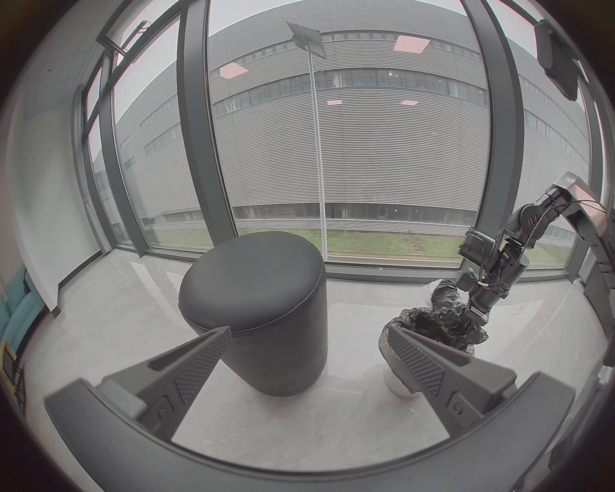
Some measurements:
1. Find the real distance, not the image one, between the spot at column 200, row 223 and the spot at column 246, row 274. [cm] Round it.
102 cm
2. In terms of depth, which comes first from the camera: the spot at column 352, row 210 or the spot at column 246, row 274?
the spot at column 246, row 274
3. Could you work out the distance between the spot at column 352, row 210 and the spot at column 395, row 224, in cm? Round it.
23 cm
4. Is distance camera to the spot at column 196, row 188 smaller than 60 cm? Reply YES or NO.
NO
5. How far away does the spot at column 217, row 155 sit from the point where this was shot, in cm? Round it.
79 cm
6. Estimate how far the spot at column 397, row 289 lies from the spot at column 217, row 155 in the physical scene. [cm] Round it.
122 cm
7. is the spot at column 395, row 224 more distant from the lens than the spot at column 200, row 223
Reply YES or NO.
NO
